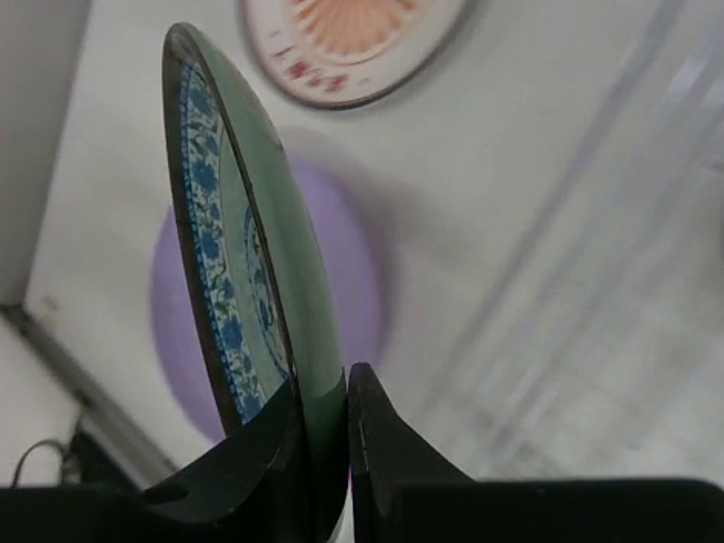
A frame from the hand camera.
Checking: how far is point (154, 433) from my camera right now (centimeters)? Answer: That's 47.7 centimeters.
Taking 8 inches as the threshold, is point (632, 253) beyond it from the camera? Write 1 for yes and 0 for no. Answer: 1
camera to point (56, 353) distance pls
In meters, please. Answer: Close to 0.567 meters.
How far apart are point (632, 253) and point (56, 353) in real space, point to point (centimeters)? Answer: I get 51.1 centimeters.
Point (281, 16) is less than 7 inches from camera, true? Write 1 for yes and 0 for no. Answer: 0
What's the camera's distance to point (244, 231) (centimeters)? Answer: About 19.0 centimeters from the camera.
